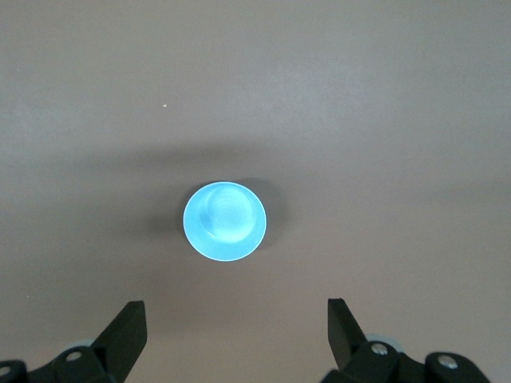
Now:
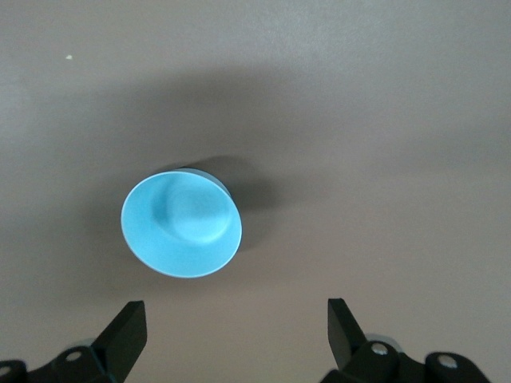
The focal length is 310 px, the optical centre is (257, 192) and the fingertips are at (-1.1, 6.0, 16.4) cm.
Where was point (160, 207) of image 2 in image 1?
[206, 212]
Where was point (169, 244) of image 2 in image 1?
[209, 239]
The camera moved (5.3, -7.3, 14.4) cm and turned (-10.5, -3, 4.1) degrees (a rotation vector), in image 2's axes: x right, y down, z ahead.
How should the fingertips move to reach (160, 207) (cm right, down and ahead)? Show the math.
In image 1: (206, 212)
Lens distortion: small
Corrected for the turn = (206, 212) rotated by (10.5, 3, -4.1) degrees = (222, 158)
Parallax in x = 222 − 160 = 62 px
Pixels from centre = 222 − 257 = -35 px
Depth = (focal length × move right − pixels from centre × move ahead) / parallax = (310 × 5.3 − (-35) × 14.4) / 62 = (1643 − (-504)) / 62 = 2147 / 62 = 34.6 cm
Right of the camera = (x − centre x) × depth / focal length = (160 − 257) × 34.6 / 310 = -10.8 cm
Down from the camera = (y − centre y) × depth / focal length = (207 − 192) × 34.6 / 310 = 1.7 cm
Offset = (right, down, depth) − fingertips = (-10.8, 1.7, 34.6) − (-1.1, 6.0, 16.4) = (-9.7, -4.3, 18.2) cm
Would closing now pinch that exact spot? no
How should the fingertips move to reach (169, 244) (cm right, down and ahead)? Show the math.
In image 1: (209, 239)
Lens distortion: small
Corrected for the turn = (209, 239) rotated by (10.5, 3, -4.1) degrees = (227, 184)
Parallax in y = 184 − 244 = -60 px
Pixels from centre = 184 − 192 = -8 px
Depth = (focal length × move down − pixels from centre × move ahead) / parallax = (310 × (-7.3) − (-8) × 14.4) / (-60) = (-2263 − (-115.2)) / (-60) = -2147.8 / (-60) = 35.8 cm
Right of the camera = (x − centre x) × depth / focal length = (169 − 257) × 35.8 / 310 = -10.2 cm
Down from the camera = (y − centre y) × depth / focal length = (244 − 192) × 35.8 / 310 = 6.0 cm
Offset = (right, down, depth) − fingertips = (-10.2, 6.0, 35.8) − (-1.1, 6.0, 16.4) = (-9.1, 0.0, 19.4) cm
Would closing now pinch that exact spot? no
